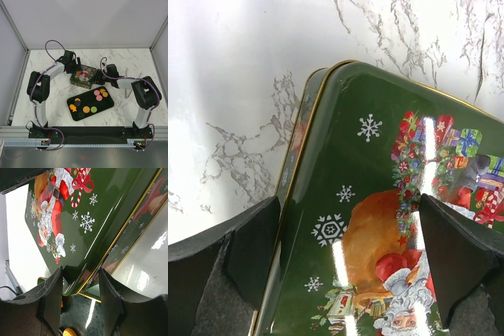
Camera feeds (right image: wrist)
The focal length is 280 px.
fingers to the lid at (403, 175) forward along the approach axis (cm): 0.8
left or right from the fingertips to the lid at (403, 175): right
